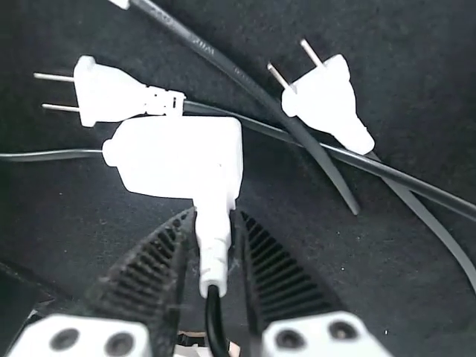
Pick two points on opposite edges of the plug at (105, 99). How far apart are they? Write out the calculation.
True size ≈ 2.3 cm
Opposite edges: (97, 121), (118, 69)
Apparent size = √((118 - 97)² + (121 - 69)²) = 56 px
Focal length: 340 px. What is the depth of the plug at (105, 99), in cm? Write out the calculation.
Distance from the camera = focal length · true size / apparent size = 340 · 2.3 / 56 = 14.0 cm
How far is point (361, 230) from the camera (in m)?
0.169
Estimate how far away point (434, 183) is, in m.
0.147
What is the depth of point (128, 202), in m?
0.174
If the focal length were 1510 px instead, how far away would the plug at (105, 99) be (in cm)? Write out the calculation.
Distance from the camera = focal length · true size / apparent size = 1510 · 2.3 / 56 = 62.0 cm
